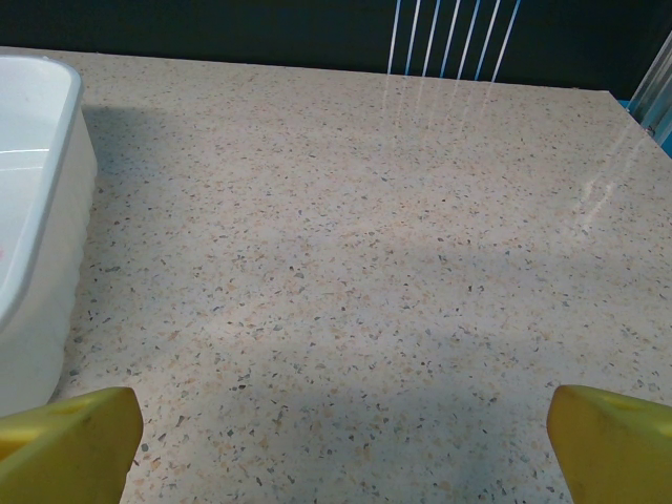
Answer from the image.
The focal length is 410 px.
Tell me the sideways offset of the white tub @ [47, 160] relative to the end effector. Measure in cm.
Roughly 12.9 centimetres to the left for the white tub @ [47, 160].
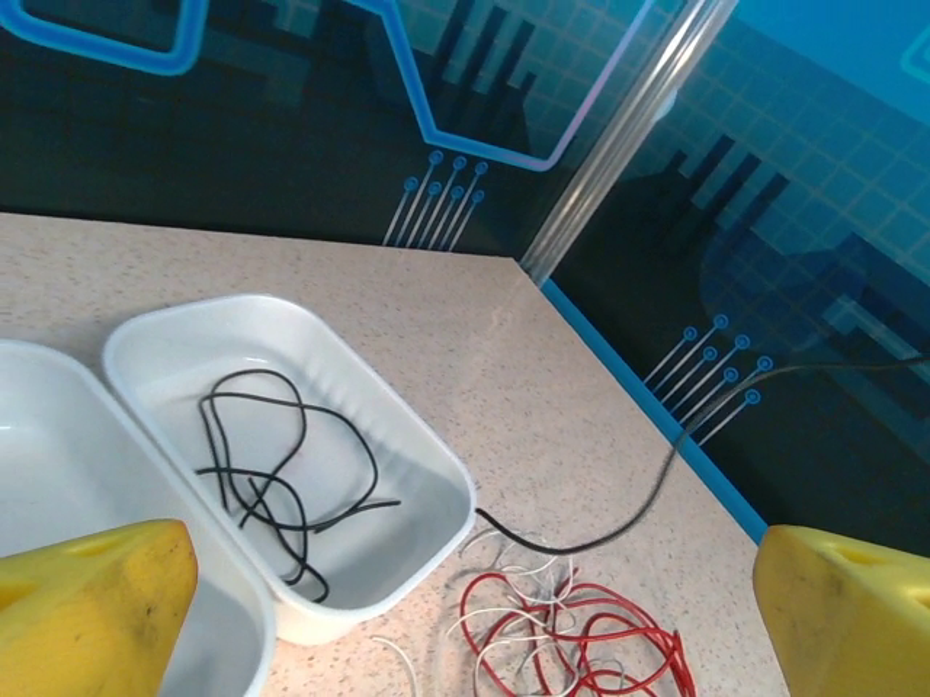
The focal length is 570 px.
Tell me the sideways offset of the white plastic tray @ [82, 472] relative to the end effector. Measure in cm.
Roughly 23.1 centimetres to the left for the white plastic tray @ [82, 472].
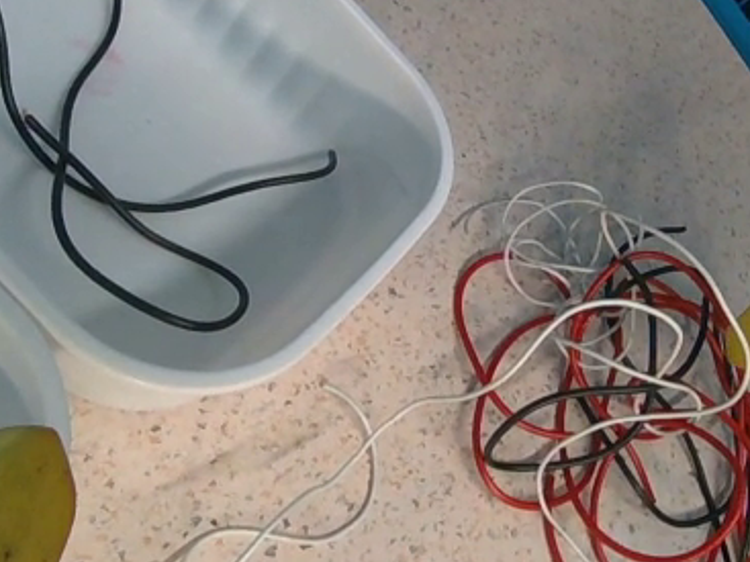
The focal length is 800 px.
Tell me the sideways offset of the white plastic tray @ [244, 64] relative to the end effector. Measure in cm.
Roughly 9.3 centimetres to the left for the white plastic tray @ [244, 64].
